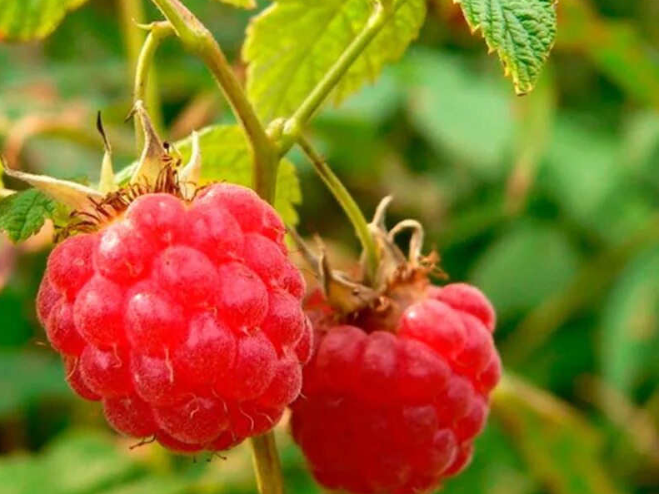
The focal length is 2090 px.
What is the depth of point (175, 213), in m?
0.158
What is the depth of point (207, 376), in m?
0.154
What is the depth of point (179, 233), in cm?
15.7
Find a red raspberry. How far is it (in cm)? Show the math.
Location: (181, 316)
Edges: (62, 243), (297, 391)
Size in the image = sqrt((297 - 62)**2 + (391 - 243)**2) = 278 px
Physical size ~ 2.1 cm
Depth = focal length * physical size / size in the image = 2090 * 2.1 / 278 = 15.8 cm
